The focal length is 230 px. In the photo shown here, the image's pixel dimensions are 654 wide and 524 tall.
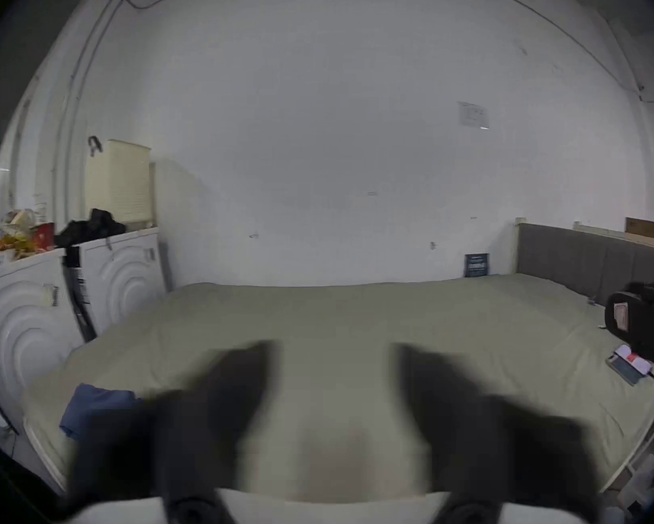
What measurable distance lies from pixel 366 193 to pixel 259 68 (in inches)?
39.02

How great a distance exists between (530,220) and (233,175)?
186.5 centimetres

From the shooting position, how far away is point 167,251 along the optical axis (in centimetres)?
123.5

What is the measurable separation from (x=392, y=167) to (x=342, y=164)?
26.6 cm

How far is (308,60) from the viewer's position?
3.132ft

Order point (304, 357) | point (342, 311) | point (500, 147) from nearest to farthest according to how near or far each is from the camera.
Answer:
point (304, 357)
point (342, 311)
point (500, 147)

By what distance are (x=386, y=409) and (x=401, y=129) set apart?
1225mm

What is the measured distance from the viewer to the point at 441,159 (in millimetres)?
1059

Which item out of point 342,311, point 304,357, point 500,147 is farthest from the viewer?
point 500,147

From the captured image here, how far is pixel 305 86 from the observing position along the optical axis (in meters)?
0.999

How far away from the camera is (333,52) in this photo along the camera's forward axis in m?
0.937

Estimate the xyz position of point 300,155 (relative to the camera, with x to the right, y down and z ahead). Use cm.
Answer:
(-14.0, -55.0, 108.9)

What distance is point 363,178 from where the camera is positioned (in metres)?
1.105

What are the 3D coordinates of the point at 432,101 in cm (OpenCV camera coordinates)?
(59.5, -90.6, 98.2)

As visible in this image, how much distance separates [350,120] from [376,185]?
38.1 cm

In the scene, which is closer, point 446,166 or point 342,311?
point 342,311

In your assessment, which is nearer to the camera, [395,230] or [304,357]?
[304,357]

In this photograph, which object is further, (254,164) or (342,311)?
(254,164)

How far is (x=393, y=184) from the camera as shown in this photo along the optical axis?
1104 millimetres

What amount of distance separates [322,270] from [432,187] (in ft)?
2.460

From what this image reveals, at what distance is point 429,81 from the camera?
950 millimetres

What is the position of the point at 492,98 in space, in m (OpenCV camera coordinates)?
(1.052, -1.037, 0.935)

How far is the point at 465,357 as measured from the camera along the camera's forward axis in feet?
1.610
